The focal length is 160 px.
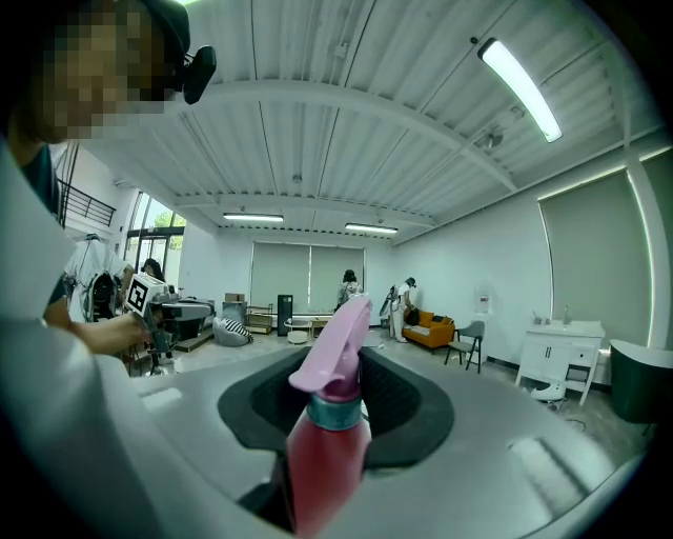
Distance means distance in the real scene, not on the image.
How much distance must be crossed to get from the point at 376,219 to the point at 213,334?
500.3 centimetres

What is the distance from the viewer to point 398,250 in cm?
535.9

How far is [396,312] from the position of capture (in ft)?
12.570

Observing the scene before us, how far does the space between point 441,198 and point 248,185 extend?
11.753ft

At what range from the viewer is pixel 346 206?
119.35 inches

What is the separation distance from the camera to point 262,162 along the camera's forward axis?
6.245 ft

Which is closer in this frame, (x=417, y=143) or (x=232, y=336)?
(x=417, y=143)

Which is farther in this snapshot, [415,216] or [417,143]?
[415,216]

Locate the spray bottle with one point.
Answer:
(331, 426)

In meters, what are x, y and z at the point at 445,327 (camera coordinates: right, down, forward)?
(2.336, 1.274, 2.886)

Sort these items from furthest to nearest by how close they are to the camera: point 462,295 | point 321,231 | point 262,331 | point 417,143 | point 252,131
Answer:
point 321,231, point 262,331, point 462,295, point 417,143, point 252,131

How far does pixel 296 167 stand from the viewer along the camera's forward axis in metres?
2.069

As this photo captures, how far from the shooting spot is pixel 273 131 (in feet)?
4.583

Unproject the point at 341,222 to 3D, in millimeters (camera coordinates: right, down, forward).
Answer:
(151, -1235, 4225)

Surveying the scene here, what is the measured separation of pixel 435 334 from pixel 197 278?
6616mm

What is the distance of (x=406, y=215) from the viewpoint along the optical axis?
3321mm

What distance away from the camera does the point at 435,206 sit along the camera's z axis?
9.707 feet

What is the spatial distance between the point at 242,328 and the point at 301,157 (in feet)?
11.609
